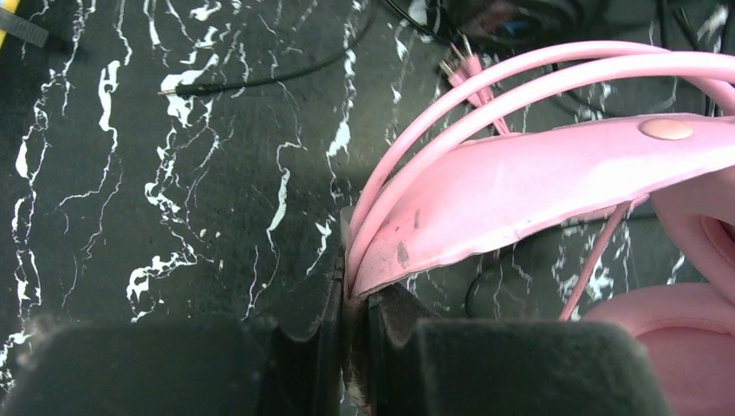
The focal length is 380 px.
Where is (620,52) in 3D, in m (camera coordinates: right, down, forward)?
(0.075, -0.046, 0.107)

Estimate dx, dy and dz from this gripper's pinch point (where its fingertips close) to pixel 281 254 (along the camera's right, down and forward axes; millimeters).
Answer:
(-59, 15, 142)

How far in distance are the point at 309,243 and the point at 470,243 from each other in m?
0.210

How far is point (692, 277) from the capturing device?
296 millimetres

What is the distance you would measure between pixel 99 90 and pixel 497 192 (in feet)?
1.004

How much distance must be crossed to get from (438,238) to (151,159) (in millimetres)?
264

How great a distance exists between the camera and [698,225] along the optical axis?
0.438ft

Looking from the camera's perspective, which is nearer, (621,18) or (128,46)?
(621,18)

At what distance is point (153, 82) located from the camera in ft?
0.912

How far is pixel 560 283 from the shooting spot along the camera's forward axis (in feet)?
0.972

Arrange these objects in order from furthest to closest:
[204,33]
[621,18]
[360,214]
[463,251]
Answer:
[204,33], [621,18], [360,214], [463,251]

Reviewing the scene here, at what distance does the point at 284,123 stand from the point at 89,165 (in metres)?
0.153

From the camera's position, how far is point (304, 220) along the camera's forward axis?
0.289m

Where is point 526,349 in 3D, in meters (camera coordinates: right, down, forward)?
(0.014, 0.012, 0.032)

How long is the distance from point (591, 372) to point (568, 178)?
7.6cm

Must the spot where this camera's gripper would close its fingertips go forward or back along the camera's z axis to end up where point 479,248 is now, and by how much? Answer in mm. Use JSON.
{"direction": "back", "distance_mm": 58}

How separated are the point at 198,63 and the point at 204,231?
0.126 m

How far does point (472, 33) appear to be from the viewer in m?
0.249

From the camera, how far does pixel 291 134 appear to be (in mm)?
283

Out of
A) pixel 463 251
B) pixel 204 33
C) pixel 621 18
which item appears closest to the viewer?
pixel 463 251

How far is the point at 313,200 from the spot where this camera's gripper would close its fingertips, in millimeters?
145

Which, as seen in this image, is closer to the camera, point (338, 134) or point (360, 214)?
point (360, 214)

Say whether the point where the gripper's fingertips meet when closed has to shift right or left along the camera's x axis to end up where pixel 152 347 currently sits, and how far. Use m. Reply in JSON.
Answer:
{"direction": "left", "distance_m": 0.016}

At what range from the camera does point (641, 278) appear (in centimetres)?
29.7

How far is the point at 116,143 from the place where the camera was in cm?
28.2

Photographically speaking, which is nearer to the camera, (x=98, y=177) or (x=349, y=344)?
(x=349, y=344)

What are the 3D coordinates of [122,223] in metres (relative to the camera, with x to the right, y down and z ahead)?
(-0.184, 0.009, 0.288)
